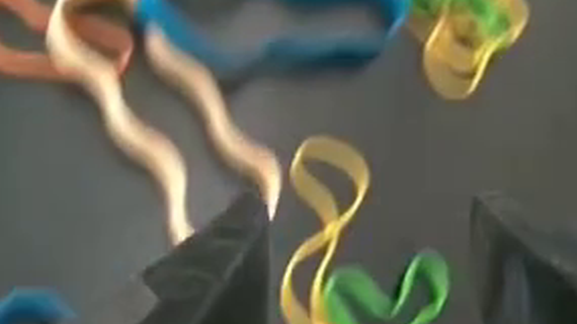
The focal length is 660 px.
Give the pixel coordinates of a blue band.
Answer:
(270, 15)

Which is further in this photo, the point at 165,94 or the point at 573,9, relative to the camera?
the point at 573,9

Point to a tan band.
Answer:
[156,100]

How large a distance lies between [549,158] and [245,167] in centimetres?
18.2

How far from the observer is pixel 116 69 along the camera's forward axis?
0.304 m

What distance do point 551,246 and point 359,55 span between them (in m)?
0.279

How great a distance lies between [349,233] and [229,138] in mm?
72

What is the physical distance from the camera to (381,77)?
1.163 feet

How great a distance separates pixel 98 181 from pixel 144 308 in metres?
0.224

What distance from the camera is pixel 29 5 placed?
0.993ft

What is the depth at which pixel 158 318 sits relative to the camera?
6.8cm

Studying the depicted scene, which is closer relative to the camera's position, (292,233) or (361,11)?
(292,233)

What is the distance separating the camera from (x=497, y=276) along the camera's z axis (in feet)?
0.299

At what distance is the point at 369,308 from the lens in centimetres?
30.0

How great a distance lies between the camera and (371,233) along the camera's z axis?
1.035ft

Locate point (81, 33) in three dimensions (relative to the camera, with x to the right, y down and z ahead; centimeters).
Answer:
(-9.6, -6.0, 30.5)

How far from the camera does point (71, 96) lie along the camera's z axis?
294 millimetres

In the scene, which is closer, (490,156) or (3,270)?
(3,270)

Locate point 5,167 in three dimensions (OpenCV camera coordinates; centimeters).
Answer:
(-11.6, 0.2, 27.3)
